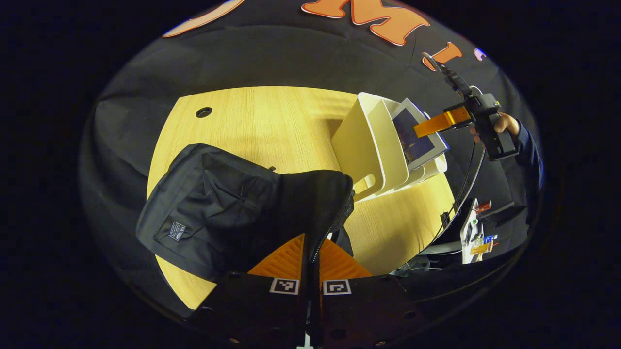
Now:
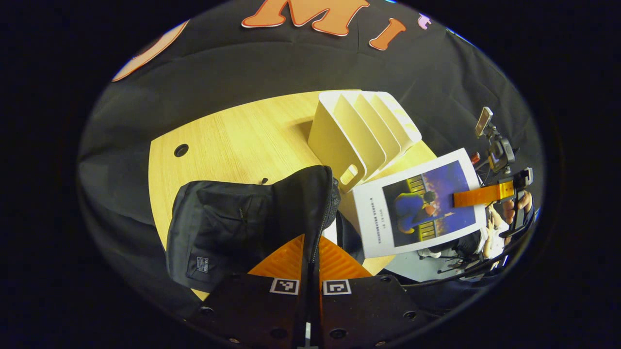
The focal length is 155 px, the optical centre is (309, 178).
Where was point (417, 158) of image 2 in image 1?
[434, 188]
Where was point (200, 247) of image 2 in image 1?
[182, 212]
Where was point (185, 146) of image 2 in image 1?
[209, 110]
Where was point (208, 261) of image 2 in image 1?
[184, 229]
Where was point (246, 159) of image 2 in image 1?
[263, 138]
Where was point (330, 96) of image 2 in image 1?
[369, 98]
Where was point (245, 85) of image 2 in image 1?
[288, 68]
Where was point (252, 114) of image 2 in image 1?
[286, 98]
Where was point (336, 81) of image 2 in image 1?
[379, 89]
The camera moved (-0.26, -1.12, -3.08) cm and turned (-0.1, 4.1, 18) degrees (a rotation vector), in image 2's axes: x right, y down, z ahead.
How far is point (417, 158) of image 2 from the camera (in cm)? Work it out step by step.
In image 1: (434, 188)
Lens distortion: too large to triangulate
Depth by eye ≈ 60.1 cm
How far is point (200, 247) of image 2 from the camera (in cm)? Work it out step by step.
In image 1: (182, 212)
Lens distortion: too large to triangulate
Depth by eye ≈ 22.5 cm
